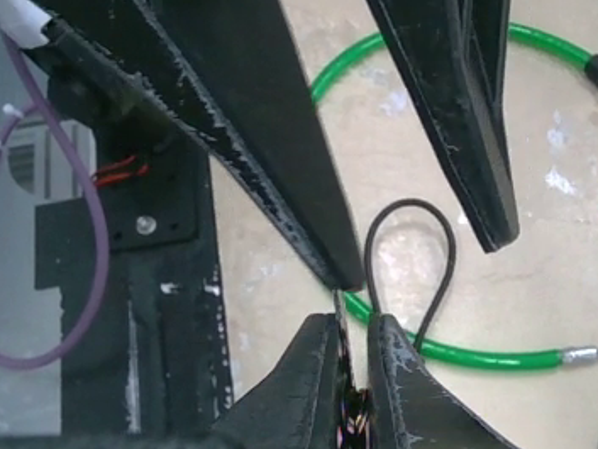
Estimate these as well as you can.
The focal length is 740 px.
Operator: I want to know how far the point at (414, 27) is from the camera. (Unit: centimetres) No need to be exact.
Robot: 12
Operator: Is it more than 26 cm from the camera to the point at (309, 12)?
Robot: Yes
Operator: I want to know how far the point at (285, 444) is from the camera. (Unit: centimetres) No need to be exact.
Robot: 8
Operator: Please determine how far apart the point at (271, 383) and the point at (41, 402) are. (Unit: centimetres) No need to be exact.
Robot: 44
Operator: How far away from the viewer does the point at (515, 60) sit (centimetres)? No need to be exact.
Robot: 56
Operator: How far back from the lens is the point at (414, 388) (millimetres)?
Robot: 100
